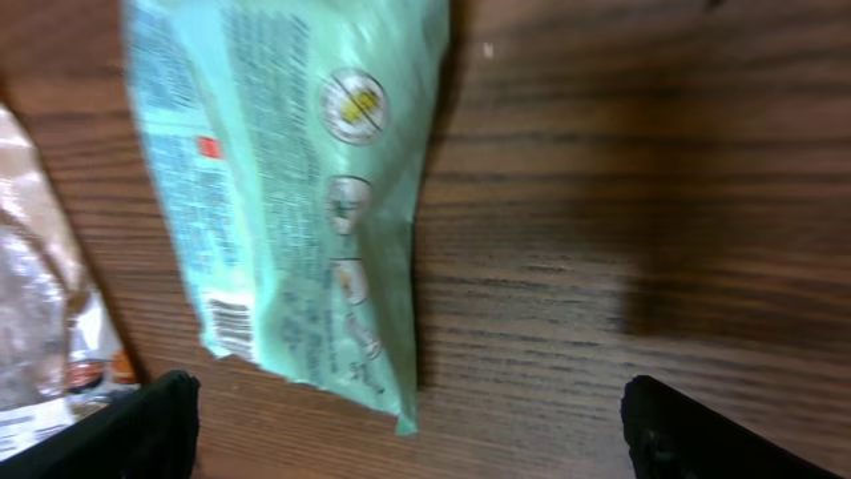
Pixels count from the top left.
Query: Work out how far the gripper fingertips are from the teal snack packet.
Result: ~2 inches
